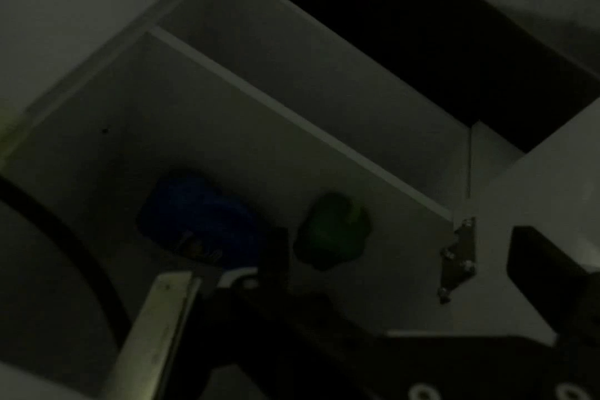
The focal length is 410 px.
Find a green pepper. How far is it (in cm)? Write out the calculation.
Location: (334, 233)
Opposite edges: (304, 218), (364, 249)
Size in the image = sqrt((364 - 304)^2 + (249 - 218)^2) = 68 px
Real size: about 4.8 cm
Depth = focal length * real size / size in the image = 410 * 4.8 / 68 = 28.9 cm
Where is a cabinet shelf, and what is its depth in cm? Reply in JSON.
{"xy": [240, 128], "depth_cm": 27.0}
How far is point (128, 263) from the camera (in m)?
0.405
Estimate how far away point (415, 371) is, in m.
0.073
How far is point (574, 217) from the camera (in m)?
0.184
